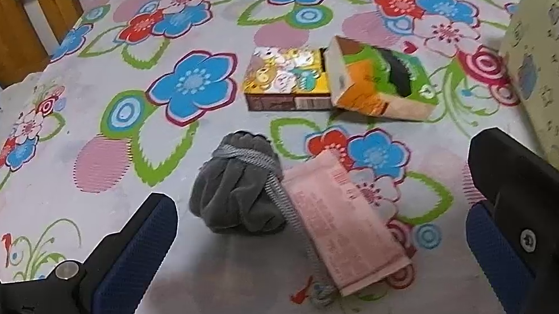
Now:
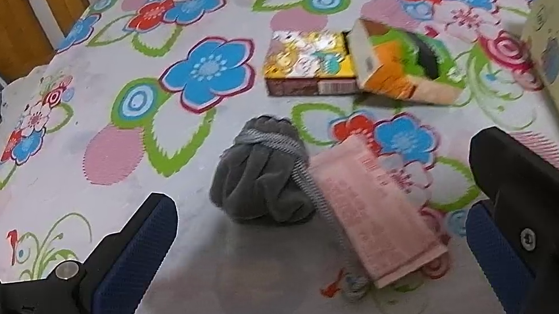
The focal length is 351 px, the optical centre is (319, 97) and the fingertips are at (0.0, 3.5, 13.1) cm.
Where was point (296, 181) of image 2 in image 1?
[268, 194]
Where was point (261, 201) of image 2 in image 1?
[235, 212]
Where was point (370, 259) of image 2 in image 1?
[336, 269]
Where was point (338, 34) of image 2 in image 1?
[316, 51]
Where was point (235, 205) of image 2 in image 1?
[211, 215]
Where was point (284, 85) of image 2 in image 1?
[263, 100]
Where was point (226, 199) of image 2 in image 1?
[203, 210]
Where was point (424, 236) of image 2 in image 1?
[389, 248]
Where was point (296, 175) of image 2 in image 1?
[268, 188]
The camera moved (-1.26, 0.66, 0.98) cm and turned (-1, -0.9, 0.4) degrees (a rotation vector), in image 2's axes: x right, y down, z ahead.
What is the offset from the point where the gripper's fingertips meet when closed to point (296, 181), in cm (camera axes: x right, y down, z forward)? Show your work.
Same point in image 1: (268, 194)
Lens distortion: small
With the camera's turn undone = (268, 194) rotated by (1, 0.9, -0.4) degrees = (274, 188)
Parallax in x = 274 - 296 = -22 px
Pixels from centre = 274 - 319 = -45 px
Depth = (focal length * move right - pixels from centre * move ahead) / parallax = (351 * (-1.26) - (-45) * 0.98) / (-22) = (-442.26 - (-44.1)) / (-22) = -398.16 / (-22) = 18.1 cm
Right of the camera ~ -1.2 cm
Down from the camera ~ 4.5 cm
From the fingertips = (right, down, depth) - fingertips = (-1.2, 4.5, 18.1) - (0.0, 3.5, 13.1) = (-1.2, 1.0, 5.0) cm
Between the fingers? no
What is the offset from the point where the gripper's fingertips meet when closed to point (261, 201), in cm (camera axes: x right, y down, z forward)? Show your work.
Same point in image 1: (235, 212)
Lens distortion: too large to triangulate
Estimated depth ~ 16.1 cm
Right of the camera ~ -2.8 cm
Down from the camera ~ 5.0 cm
From the fingertips = (right, down, depth) - fingertips = (-2.8, 5.0, 16.1) - (0.0, 3.5, 13.1) = (-2.8, 1.5, 3.0) cm
Between the fingers? no
